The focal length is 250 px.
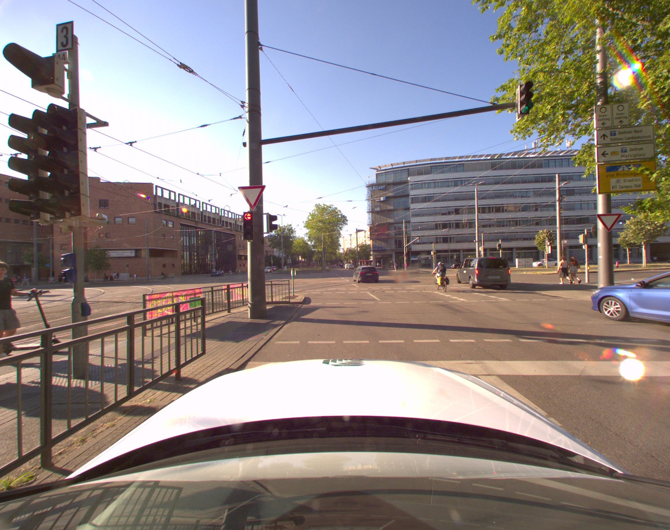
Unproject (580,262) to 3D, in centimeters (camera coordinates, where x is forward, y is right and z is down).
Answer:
(1568, 1504, -7)

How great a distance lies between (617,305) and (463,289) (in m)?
7.79

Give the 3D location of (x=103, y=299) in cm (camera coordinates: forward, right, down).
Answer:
(1472, -1389, 209)

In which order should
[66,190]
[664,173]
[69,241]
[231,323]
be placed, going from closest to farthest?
[66,190], [231,323], [664,173], [69,241]

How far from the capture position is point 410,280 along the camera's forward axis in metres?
21.7

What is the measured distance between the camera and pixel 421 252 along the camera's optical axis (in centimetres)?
6174

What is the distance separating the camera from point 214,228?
73.9 m

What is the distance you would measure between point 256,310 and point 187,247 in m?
65.8

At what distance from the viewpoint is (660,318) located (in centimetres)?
565

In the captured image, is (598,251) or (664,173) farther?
(598,251)

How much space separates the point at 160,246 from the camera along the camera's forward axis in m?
55.4

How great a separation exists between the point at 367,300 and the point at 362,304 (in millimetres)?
1166

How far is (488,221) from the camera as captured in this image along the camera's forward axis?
57.7 metres

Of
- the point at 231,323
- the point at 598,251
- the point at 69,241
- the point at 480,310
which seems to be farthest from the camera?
the point at 598,251

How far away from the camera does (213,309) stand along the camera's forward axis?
9793mm

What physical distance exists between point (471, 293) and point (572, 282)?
27.1 feet

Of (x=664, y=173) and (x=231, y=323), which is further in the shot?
(x=664, y=173)

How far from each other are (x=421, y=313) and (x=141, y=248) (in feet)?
208

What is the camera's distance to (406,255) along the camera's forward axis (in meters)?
58.2

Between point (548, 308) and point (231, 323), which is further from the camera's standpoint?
point (548, 308)

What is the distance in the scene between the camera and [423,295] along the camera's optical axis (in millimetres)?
12110

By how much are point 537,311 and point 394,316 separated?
4.68 metres

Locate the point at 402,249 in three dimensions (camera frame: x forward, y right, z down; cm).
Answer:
(6211, 1568, -331)
